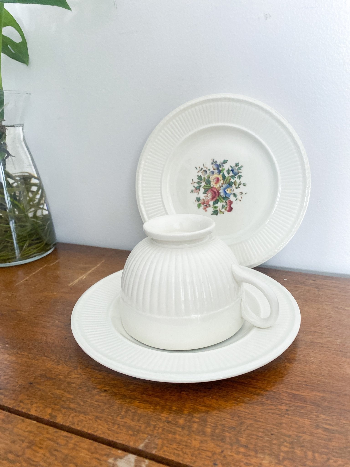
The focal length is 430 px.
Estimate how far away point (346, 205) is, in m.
0.418
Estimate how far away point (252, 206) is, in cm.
43.2
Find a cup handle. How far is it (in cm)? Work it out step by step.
Pixel: (263, 288)
Edge pixels: (238, 264), (270, 325)
Span in the image = √((270 - 238)² + (325 - 264)²) = 69 px
True span ≈ 5.1 cm
Depth = focal length · true span / span in the image = 430 · 5.1 / 69 = 31.8 cm
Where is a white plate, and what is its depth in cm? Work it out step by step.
Pixel: (181, 364)
Edge pixels: (73, 334), (291, 341)
Span in the image = √((291 - 73)² + (341 - 334)²) = 218 px
True span ≈ 15.5 cm
Depth = focal length · true span / span in the image = 430 · 15.5 / 218 = 30.6 cm
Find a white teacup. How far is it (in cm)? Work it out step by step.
Pixel: (186, 286)
Edge pixels: (128, 258), (268, 326)
Span in the image = √((268 - 128)² + (326 - 258)²) = 156 px
True span ≈ 11.2 cm
Depth = focal length · true span / span in the image = 430 · 11.2 / 156 = 30.9 cm
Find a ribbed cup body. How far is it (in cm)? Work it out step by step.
Pixel: (179, 278)
Edge pixels: (122, 280), (232, 275)
Span in the image = √((232 - 122)² + (280 - 275)²) = 110 px
True span ≈ 7.9 cm
Depth = focal length · true span / span in the image = 430 · 7.9 / 110 = 30.9 cm
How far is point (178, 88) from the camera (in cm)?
44.2
